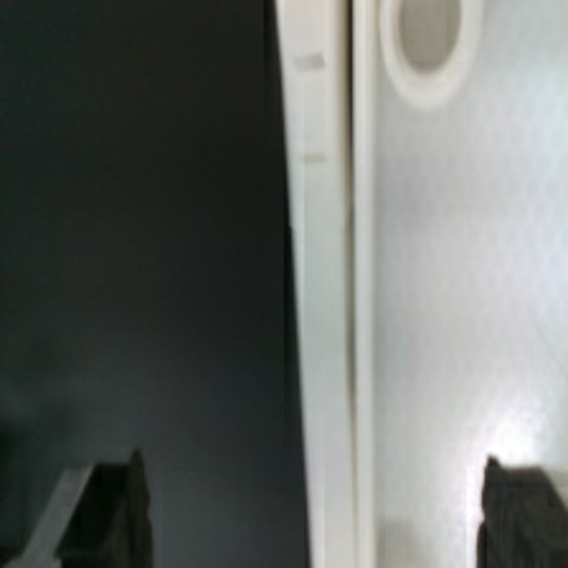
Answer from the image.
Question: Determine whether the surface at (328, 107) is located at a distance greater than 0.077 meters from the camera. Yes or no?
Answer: Yes

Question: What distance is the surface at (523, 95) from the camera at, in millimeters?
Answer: 148 millimeters.

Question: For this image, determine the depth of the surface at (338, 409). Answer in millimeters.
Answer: Somewhere near 171 millimeters.

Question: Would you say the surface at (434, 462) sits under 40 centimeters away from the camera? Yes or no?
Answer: Yes

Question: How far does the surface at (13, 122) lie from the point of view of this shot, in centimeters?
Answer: The camera is 23.4 centimeters from the surface at (13, 122).

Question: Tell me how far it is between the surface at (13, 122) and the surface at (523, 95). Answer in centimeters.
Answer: The distance is about 26.2 centimeters.

